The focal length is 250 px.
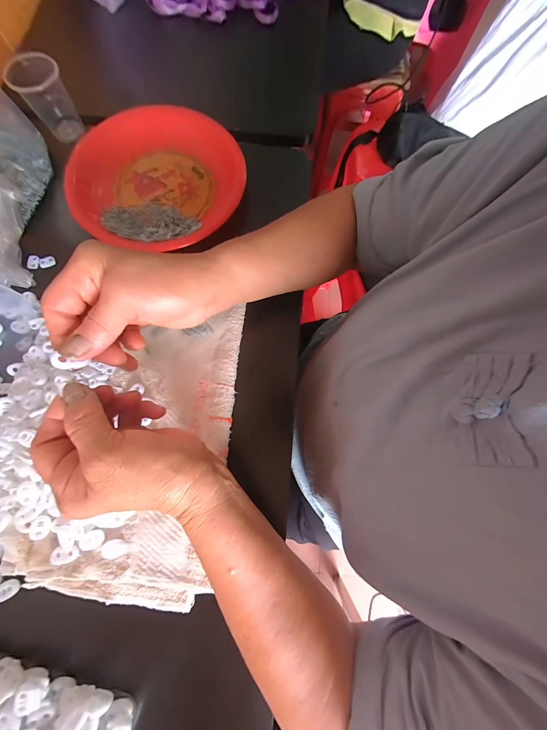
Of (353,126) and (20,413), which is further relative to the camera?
(353,126)

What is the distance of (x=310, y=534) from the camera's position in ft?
1.34

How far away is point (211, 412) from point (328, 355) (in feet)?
0.52

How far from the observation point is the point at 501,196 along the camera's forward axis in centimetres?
16.8

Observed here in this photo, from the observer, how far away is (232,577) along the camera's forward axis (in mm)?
175

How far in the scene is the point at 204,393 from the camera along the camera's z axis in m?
0.28

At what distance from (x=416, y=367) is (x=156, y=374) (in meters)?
0.27

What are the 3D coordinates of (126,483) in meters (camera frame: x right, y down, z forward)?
(-0.093, 0.076, 0.158)

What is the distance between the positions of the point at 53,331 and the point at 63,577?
9.34 inches

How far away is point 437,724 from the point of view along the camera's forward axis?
5.36 inches

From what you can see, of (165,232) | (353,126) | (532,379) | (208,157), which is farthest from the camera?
(353,126)

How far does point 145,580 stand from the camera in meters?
0.24

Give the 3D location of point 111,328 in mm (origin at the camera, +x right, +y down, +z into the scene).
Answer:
(-118, -25, 184)

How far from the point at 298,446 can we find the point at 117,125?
0.52 m

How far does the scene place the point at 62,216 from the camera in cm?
36.4

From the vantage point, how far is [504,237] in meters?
0.16

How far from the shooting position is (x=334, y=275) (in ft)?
1.01

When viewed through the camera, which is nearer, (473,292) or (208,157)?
(473,292)

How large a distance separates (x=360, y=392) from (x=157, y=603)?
0.28m

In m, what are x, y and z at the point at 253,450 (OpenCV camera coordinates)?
(-0.037, 0.160, 0.455)

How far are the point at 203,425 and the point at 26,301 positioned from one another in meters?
0.25

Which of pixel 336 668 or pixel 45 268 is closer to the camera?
pixel 336 668

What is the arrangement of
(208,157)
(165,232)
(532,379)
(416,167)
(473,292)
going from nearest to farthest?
(532,379) < (473,292) < (416,167) < (165,232) < (208,157)
